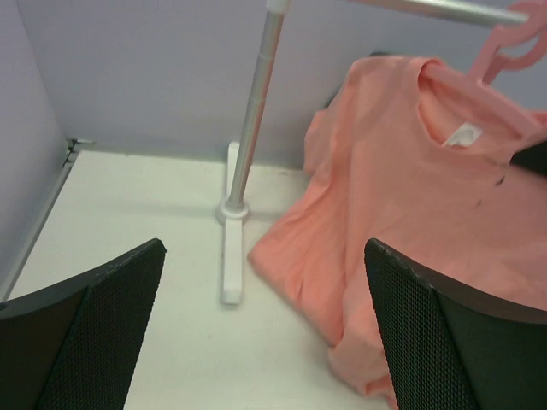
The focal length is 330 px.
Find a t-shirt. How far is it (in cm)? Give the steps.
Location: (407, 164)
Edges: (296, 307), (517, 133)
Size in pixels = √((517 − 296)² + (307 − 133)²) = 281 px
True size ≈ 37.0 cm
Distance = focal length × true size / size in pixels = 330 × 37.0 / 281 = 43.5 cm
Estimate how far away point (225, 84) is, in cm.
63.7
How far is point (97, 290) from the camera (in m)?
0.095
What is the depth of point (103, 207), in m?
0.592
